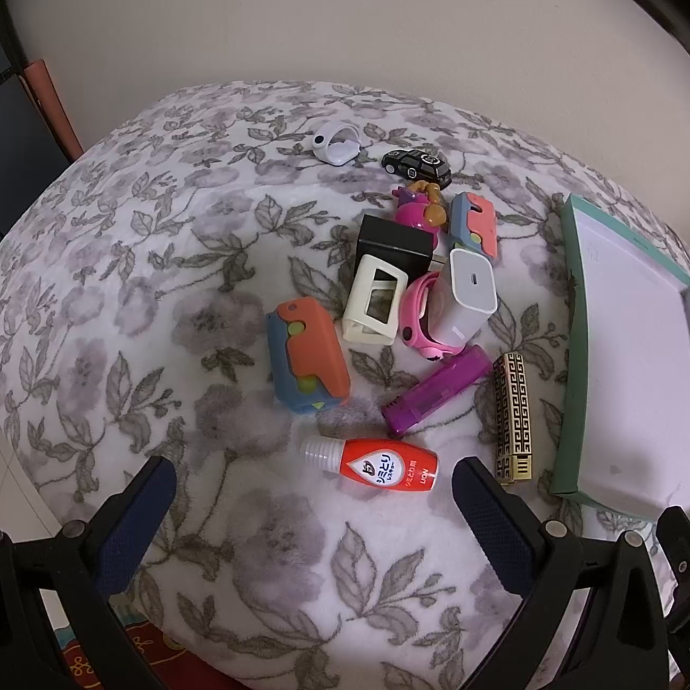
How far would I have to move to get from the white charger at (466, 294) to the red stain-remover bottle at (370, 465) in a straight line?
Close to 102 millimetres.
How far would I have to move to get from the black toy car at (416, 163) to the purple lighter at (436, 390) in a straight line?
Close to 220 millimetres.
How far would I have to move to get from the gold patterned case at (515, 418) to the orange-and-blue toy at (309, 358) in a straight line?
Close to 128 millimetres.
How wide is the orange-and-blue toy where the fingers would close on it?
roughly 43 millimetres
